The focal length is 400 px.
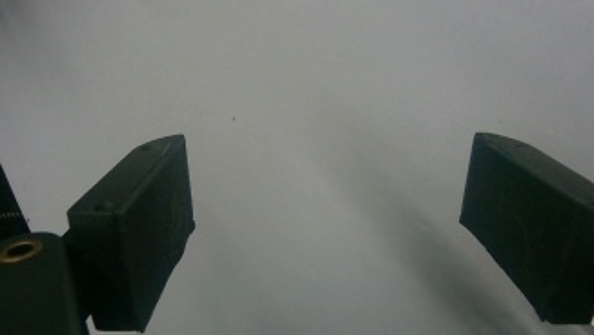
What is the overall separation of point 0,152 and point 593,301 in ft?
0.888

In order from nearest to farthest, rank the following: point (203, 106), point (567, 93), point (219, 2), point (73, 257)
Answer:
point (73, 257) → point (567, 93) → point (203, 106) → point (219, 2)

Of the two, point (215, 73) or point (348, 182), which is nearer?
point (348, 182)

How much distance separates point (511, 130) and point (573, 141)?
0.020 meters

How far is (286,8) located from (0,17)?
21.0 cm

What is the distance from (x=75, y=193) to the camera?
0.198m

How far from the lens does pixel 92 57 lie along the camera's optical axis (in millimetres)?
228

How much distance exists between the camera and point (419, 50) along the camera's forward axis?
16.9 cm

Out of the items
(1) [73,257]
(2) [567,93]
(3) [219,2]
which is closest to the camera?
(1) [73,257]

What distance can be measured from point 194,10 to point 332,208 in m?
0.138

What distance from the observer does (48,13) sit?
0.834 feet

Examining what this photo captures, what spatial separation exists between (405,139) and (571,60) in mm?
69

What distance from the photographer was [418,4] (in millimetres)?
177

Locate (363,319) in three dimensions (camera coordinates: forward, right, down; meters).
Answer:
(0.140, 0.024, 0.054)

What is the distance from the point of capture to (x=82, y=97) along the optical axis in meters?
0.219

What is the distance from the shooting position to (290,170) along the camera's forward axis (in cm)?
16.8

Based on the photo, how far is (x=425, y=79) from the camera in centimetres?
16.4

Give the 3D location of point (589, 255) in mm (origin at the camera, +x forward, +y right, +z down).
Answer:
(71, 53, 16)

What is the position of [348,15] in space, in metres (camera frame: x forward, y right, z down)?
(0.186, 0.025, -0.072)

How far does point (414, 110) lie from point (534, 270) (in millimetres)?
92

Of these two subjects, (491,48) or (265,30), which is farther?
(265,30)

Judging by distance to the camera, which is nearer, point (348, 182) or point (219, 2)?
point (348, 182)

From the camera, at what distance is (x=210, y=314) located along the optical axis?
0.514ft
